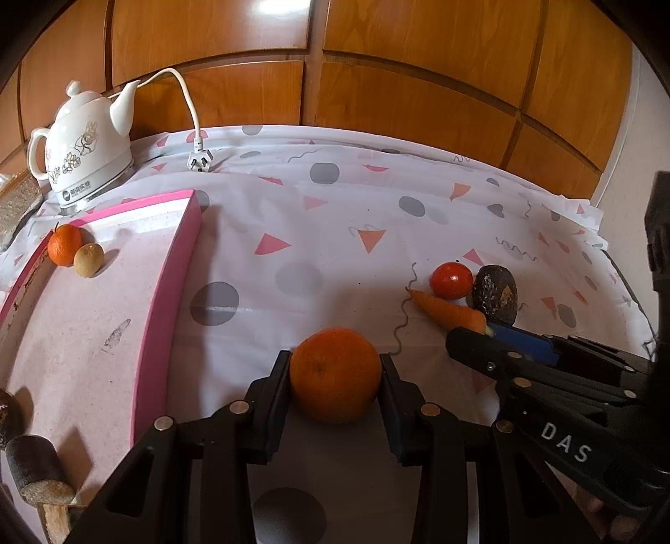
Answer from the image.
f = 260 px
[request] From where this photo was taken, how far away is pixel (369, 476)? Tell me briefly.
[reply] The scene depth at pixel (369, 476) is 3.5 inches.
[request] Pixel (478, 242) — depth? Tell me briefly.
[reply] Pixel (478, 242) is at a depth of 9.2 inches.
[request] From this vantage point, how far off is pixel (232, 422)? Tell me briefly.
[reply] By my estimate, pixel (232, 422) is 2.6 inches from the camera.
